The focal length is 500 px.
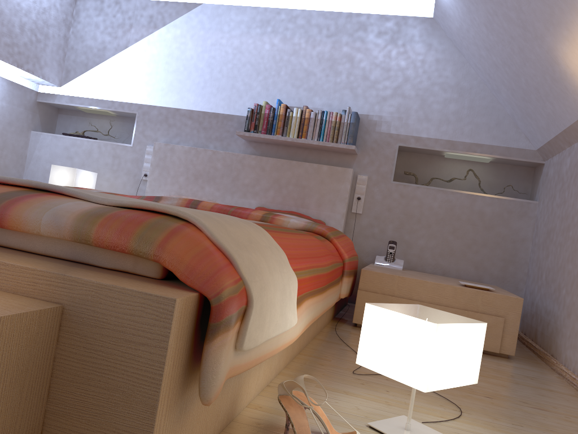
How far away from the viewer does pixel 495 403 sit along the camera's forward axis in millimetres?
1793

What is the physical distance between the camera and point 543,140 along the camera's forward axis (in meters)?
3.28

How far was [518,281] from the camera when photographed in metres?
3.50

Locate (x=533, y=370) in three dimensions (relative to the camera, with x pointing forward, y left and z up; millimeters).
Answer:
(2446, -1195, -751)

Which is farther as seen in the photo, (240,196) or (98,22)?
(98,22)

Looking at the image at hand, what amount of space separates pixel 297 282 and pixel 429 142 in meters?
2.52

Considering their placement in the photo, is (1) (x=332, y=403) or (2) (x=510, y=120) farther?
(2) (x=510, y=120)

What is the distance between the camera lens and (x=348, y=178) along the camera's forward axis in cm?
372

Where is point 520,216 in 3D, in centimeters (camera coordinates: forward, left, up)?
(353, -163, 1)

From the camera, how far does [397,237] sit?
3.71m

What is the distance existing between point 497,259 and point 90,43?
3799 mm

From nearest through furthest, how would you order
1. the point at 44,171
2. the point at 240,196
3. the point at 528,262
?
the point at 528,262, the point at 240,196, the point at 44,171

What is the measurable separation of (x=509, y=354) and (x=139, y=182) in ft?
10.1

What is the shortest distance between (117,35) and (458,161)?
3070 mm

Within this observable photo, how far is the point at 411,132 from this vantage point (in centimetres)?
373

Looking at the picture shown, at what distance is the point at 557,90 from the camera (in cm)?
265

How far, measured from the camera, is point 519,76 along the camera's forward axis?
2.99 m

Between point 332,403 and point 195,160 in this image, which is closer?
point 332,403

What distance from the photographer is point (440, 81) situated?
3698mm

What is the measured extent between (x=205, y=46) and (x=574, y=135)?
2.83 meters

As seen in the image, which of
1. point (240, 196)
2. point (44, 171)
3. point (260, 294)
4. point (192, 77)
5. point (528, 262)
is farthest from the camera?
point (44, 171)

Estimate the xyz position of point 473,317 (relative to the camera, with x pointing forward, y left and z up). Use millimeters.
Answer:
(2670, -983, -537)

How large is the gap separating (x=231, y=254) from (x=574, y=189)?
8.00ft
